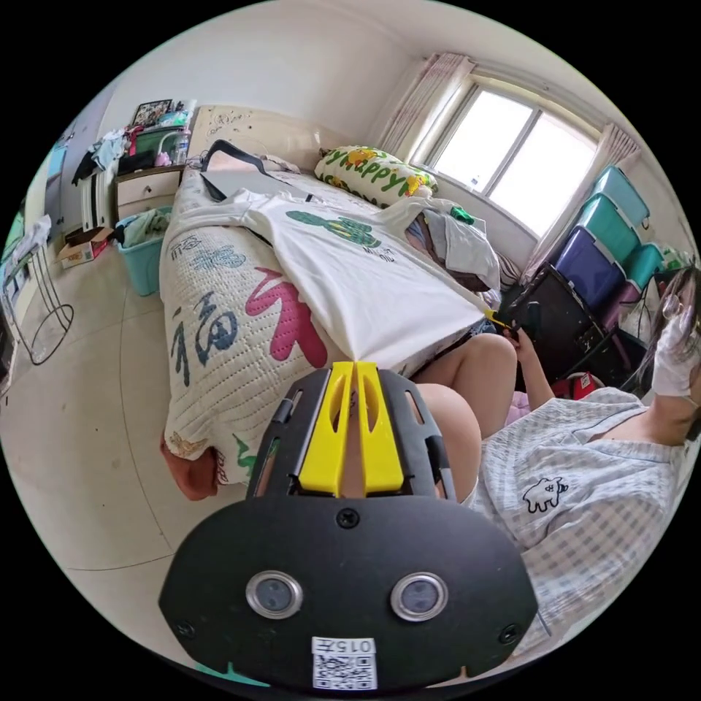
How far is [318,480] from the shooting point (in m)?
0.06

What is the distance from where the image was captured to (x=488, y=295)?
0.83m

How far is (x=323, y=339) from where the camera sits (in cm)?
22.3

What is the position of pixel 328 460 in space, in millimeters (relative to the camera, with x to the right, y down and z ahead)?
(-9, 36, 67)

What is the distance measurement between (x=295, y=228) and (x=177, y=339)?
0.34 metres

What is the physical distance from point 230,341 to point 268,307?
2.22 inches

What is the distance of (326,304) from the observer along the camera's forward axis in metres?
0.24

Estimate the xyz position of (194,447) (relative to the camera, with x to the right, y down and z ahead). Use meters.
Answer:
(-0.199, 0.112, 0.196)

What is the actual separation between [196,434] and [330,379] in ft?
0.65

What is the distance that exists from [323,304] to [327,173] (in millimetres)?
1952

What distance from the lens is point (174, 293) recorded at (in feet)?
0.68

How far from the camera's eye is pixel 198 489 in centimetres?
23.1

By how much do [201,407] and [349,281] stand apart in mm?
261

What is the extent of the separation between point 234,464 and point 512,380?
573 mm

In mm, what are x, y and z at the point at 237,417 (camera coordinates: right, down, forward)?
(-115, 59, 179)

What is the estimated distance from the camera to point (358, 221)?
2.074ft

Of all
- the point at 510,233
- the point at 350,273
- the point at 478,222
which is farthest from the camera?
the point at 510,233

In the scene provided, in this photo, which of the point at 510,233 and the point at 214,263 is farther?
the point at 510,233

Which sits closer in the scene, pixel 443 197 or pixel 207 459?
pixel 207 459

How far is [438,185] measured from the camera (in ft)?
4.66

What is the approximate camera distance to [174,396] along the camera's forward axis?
0.555 feet

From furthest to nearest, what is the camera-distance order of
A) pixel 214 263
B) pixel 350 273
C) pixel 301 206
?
pixel 301 206, pixel 350 273, pixel 214 263

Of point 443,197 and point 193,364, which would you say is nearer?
point 193,364
